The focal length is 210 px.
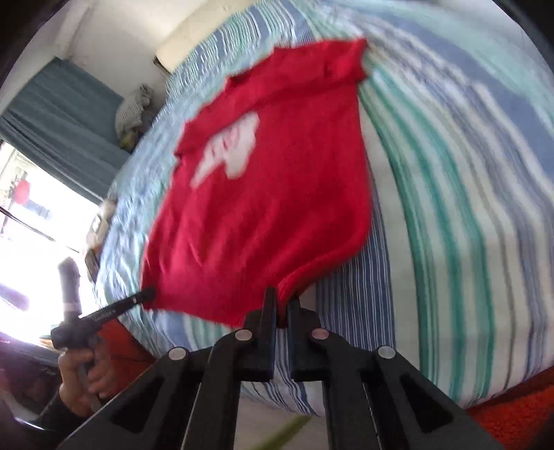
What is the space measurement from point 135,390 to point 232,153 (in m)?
0.256

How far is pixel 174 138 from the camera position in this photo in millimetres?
514

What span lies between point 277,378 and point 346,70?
1.088 feet

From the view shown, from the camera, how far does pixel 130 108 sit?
1.525 metres

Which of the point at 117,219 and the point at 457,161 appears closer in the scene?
the point at 457,161

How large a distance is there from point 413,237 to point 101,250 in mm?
994

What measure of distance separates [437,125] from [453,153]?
0.106 ft

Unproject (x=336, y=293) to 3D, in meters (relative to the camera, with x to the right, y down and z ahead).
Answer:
(0.036, 0.036, 0.133)

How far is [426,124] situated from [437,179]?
5.6 centimetres

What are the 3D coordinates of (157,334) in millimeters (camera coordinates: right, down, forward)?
(-178, 141, 252)

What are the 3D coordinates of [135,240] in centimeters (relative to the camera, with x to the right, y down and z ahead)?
(-30.4, 0.4, 37.8)

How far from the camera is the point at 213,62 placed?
952 millimetres

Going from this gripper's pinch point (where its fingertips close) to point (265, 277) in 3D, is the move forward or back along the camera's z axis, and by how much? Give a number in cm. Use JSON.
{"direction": "forward", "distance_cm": 3.2}

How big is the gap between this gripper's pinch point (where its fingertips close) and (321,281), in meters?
0.031

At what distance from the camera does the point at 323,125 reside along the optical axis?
174 mm

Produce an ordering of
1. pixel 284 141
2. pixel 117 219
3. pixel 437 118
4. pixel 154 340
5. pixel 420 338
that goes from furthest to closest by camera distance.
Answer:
pixel 117 219 > pixel 154 340 > pixel 284 141 > pixel 437 118 > pixel 420 338

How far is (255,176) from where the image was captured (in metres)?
0.200

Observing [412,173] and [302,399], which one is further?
[302,399]

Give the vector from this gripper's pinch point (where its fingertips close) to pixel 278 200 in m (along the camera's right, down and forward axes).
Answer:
(-0.002, -0.067, 0.043)

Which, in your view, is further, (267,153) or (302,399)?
(267,153)

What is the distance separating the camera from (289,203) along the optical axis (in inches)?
6.56

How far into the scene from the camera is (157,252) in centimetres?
27.5

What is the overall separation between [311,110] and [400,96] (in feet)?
0.314

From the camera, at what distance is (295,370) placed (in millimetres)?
65

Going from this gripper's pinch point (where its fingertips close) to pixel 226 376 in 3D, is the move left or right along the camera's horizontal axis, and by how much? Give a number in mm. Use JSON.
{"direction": "left", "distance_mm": 18}

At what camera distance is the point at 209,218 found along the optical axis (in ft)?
0.719

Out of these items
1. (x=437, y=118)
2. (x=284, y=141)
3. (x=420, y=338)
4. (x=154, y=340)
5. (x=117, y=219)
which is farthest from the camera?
(x=117, y=219)
